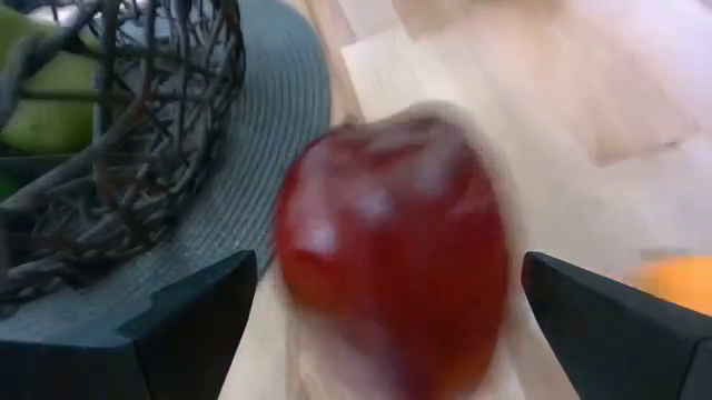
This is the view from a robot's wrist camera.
1. To aim at the green pear at (48,128), where should the TCP go, across and up or down? Give it in metres.
Left: 0.184 m / up: 0.027 m.
2. To aim at the red apple, where should the TCP go, across and up or down? Give it in metres.
Left: 0.002 m / up: 0.016 m.
3. If we only count the gripper's forward direction, how far is the green pear at (48,128) from the fingertips? Give it in metres.
Roughly 0.104 m.
